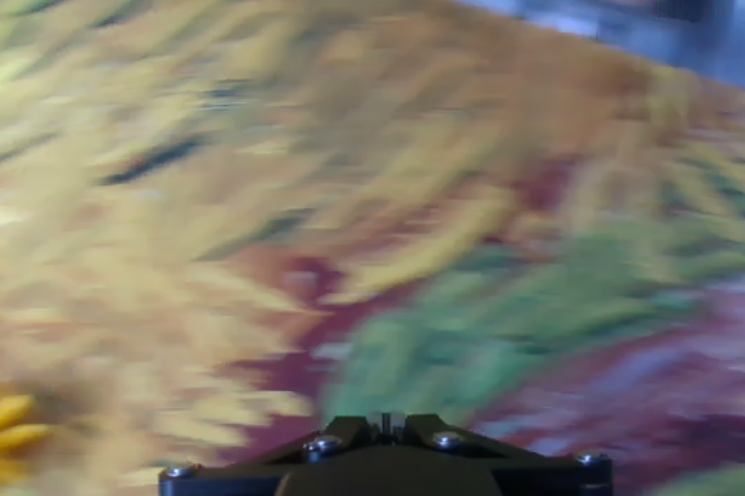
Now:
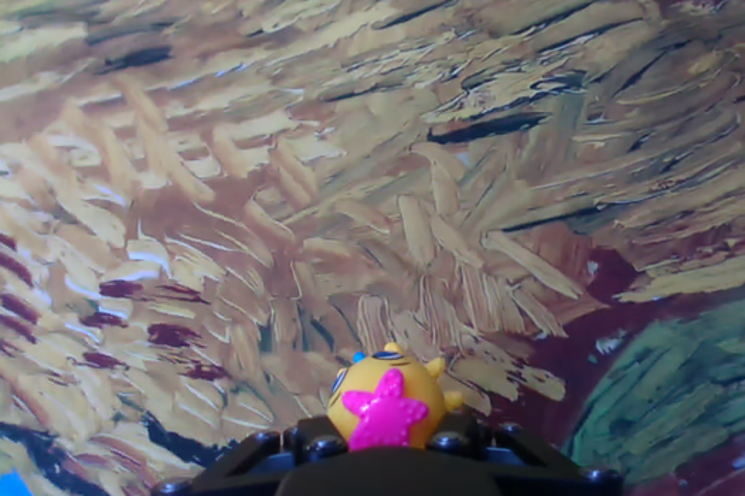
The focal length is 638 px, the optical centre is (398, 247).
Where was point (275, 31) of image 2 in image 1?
out of view
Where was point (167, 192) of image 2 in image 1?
out of view
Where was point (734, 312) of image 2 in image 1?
[445, 291]
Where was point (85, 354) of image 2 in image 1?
out of view
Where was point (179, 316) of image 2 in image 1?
out of view
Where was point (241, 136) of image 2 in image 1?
out of view
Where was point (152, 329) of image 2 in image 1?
out of view
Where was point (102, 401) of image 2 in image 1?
out of view
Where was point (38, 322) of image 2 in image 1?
out of view
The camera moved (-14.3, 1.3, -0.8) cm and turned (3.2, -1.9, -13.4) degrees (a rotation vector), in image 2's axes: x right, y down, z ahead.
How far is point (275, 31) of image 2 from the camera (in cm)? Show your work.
In image 1: out of view, so can't triangulate
Estimated depth ≈ 35.6 cm
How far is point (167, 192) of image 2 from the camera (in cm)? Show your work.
In image 1: out of view, so can't triangulate
Estimated depth ≈ 35.5 cm
